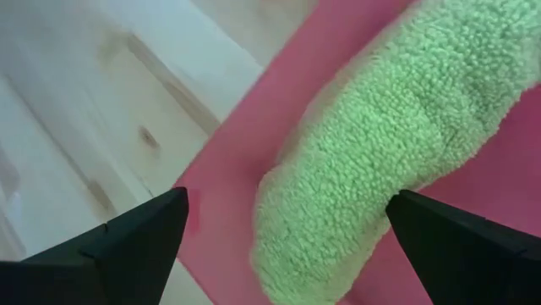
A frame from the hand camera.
Operator: On screen, must the pink basket at x=491, y=189 move down or up to reach the lime green towel at x=410, y=119?
Robot: up
Operator: In which direction, left or right, would the lime green towel at x=410, y=119 need to slide to be horizontally centred in this wrist-camera image?
Robot: left
Operator: Say right or left: where is the pink basket at x=491, y=189 relative to the gripper jaws in the photo?
Robot: right
